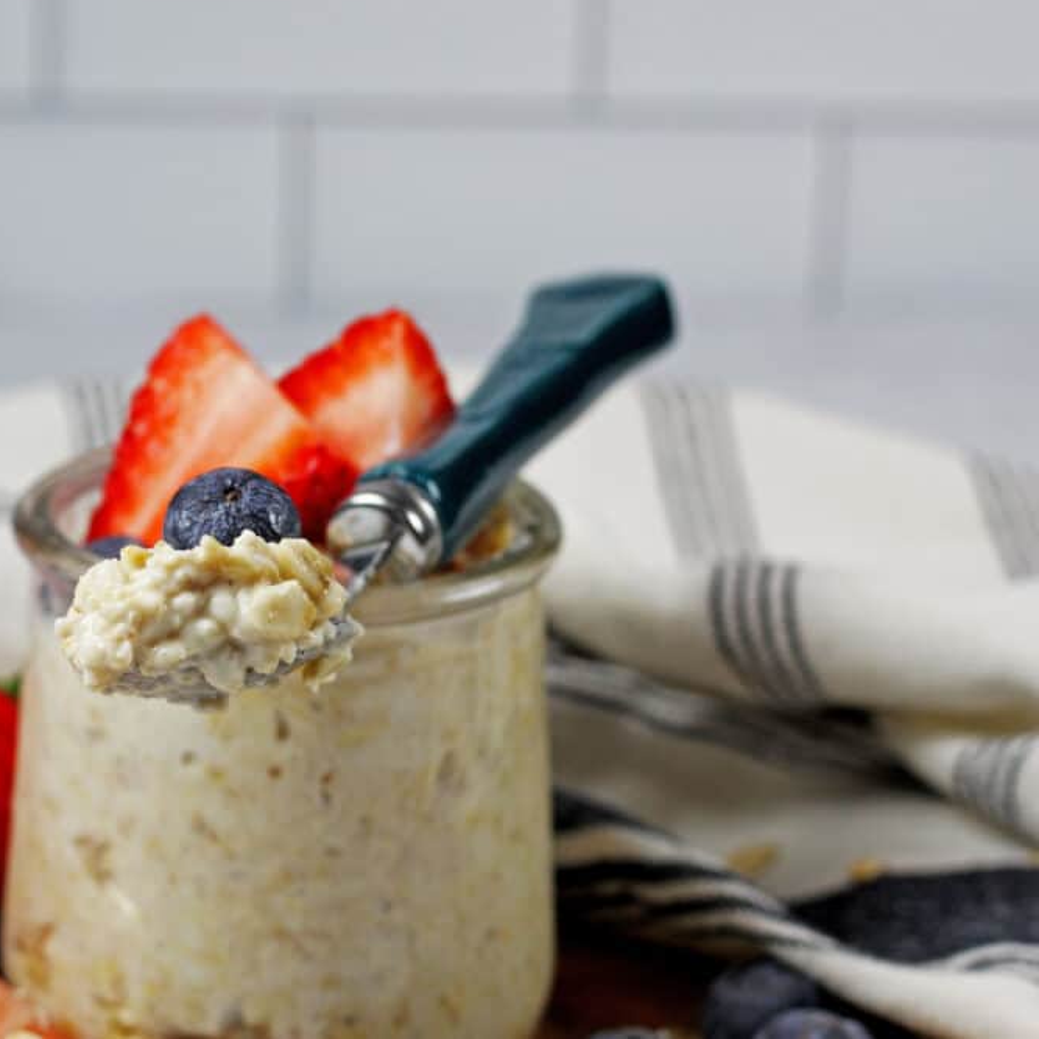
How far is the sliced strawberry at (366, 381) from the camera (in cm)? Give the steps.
Edges: (316, 433), (433, 345)
Physical size ≈ 2.4 cm
Apparent size = √((433 - 316)² + (433 - 345)²) = 146 px
Focal length ≈ 3660 px
Depth = focal length · physical size / apparent size = 3660 · 2.4 / 146 = 60.2 cm
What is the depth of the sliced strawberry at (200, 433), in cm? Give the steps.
Edges: (105, 476), (352, 476)
Physical size ≈ 3.9 cm
Apparent size = 352 - 105 = 247 px
Depth = focal length · physical size / apparent size = 3660 · 3.9 / 247 = 57.8 cm
